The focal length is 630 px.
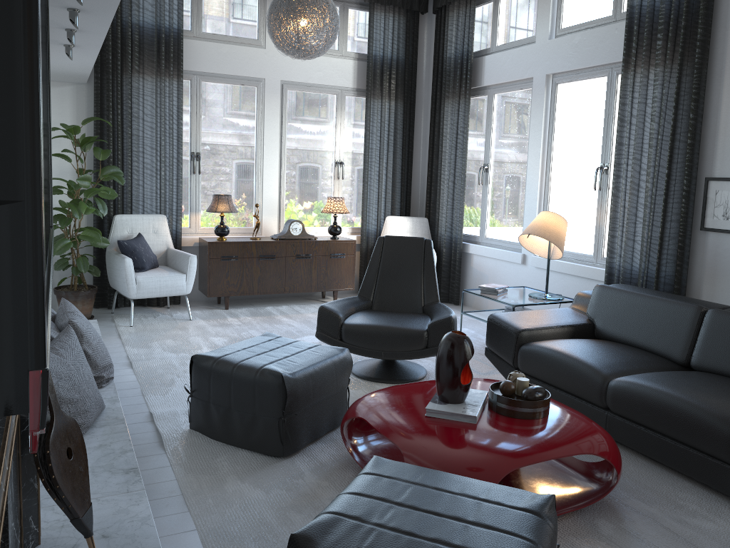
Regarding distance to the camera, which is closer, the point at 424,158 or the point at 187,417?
the point at 187,417

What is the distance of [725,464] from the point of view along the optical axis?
95.9 inches

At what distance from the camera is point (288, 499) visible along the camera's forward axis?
7.78 feet

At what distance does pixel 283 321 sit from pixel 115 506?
3.22 metres

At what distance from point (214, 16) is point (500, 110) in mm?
2713

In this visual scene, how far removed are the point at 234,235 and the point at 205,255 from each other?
1.83ft

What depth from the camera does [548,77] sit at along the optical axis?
513 centimetres

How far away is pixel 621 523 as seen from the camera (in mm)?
2257

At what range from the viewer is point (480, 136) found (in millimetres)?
6016

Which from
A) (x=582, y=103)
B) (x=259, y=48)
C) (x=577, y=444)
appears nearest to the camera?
(x=577, y=444)

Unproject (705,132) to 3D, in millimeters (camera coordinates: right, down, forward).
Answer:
(2089, -713, 3877)

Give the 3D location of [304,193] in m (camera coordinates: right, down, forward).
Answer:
(-0.60, -0.54, 6.25)

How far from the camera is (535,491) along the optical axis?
246 cm

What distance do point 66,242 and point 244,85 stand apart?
2178 millimetres

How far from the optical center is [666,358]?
3277mm

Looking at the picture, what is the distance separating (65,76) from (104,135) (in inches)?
22.8

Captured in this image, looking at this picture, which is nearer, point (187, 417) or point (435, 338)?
point (187, 417)

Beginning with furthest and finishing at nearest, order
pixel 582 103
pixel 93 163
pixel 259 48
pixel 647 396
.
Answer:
pixel 259 48 > pixel 93 163 > pixel 582 103 > pixel 647 396

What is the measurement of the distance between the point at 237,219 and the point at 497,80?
107 inches

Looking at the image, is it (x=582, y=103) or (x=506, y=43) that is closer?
(x=582, y=103)

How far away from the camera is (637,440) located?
2.79 metres

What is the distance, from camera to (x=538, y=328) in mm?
3562

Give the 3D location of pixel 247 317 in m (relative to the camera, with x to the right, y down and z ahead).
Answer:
(-0.98, 0.58, 5.27)
